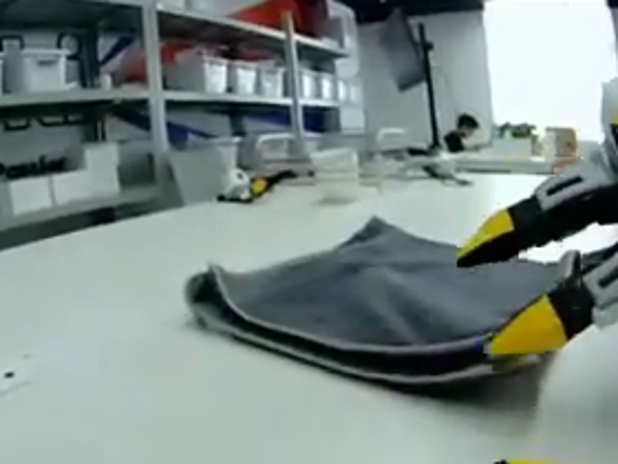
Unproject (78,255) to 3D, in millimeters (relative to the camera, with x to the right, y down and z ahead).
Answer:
(-392, 36, 733)

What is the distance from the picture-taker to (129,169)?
2729 mm

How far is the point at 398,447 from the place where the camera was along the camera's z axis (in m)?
0.233

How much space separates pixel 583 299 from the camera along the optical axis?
0.216 m

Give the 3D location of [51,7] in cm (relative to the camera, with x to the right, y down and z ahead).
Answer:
(-133.4, -127.1, 207.6)

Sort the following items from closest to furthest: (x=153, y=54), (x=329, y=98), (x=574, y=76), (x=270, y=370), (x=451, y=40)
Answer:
(x=270, y=370) < (x=153, y=54) < (x=329, y=98) < (x=574, y=76) < (x=451, y=40)

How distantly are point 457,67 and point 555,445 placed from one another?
6.596 m

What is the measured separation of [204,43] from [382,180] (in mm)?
2747

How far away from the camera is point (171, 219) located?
3.530 feet

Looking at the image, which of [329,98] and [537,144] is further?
[329,98]

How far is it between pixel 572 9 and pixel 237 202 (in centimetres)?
613.8

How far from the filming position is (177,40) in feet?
11.266

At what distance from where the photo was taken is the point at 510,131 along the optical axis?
357.0 centimetres

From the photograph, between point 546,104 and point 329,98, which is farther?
point 546,104

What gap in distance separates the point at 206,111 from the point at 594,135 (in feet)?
16.022

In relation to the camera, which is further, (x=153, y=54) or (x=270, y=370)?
(x=153, y=54)

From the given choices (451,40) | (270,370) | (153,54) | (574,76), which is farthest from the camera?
(451,40)

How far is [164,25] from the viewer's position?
2860 millimetres

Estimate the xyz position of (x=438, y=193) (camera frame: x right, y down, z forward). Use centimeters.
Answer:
(36.7, -11.1, 129.2)

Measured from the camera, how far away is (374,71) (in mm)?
6466

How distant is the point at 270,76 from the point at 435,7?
12.088 ft

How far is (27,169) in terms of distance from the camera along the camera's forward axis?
2.390 meters

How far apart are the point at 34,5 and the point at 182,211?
174.5 cm
